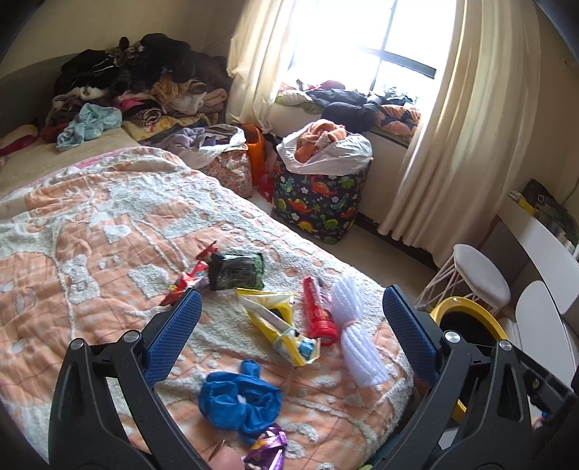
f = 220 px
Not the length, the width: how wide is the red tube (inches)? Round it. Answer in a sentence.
The span of the red tube from edge to edge is 1 in.
